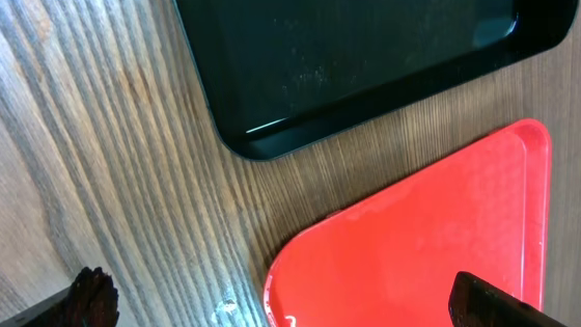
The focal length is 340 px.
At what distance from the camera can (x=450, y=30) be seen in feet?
0.819

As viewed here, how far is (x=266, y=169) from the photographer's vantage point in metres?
0.220

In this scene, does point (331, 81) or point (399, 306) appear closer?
point (331, 81)

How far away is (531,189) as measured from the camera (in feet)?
1.114

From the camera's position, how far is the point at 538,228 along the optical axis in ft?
1.170

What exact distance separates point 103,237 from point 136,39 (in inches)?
4.39

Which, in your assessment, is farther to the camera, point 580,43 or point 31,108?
point 580,43

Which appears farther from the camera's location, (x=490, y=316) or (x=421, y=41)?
(x=421, y=41)

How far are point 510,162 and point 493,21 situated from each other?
133 mm

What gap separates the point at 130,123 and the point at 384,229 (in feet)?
0.670

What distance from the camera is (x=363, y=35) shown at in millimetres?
222

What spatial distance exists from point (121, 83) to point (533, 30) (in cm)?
28.9

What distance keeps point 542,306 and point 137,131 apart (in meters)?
0.510

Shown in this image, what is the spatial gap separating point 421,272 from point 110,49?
300 millimetres

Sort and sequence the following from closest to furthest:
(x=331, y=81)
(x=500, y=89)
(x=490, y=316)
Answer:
(x=490, y=316)
(x=331, y=81)
(x=500, y=89)

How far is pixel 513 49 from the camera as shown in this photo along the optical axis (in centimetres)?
25.4

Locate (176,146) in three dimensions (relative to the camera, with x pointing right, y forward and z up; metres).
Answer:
(-0.066, 0.194, 0.010)

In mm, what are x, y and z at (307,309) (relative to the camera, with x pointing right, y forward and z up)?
(13, 265, -117)

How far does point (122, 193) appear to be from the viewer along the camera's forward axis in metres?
0.189

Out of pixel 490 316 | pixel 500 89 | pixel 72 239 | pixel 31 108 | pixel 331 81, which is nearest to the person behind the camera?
pixel 490 316

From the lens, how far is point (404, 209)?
0.279 m

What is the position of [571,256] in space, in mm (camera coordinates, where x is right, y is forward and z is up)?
(352, 423, -117)

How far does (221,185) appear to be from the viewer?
0.211m
